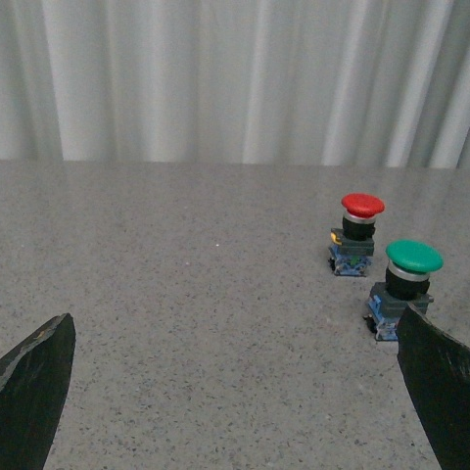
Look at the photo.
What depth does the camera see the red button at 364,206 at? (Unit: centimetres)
About 35.0 cm from the camera.

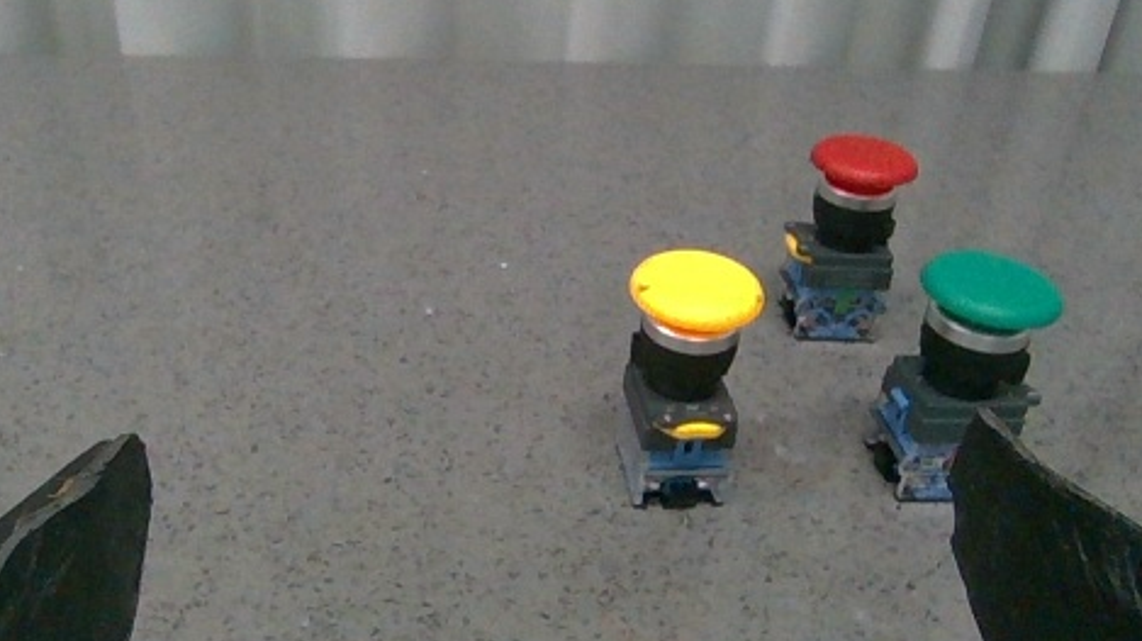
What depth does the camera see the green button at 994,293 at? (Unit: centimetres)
About 27.8 cm from the camera.

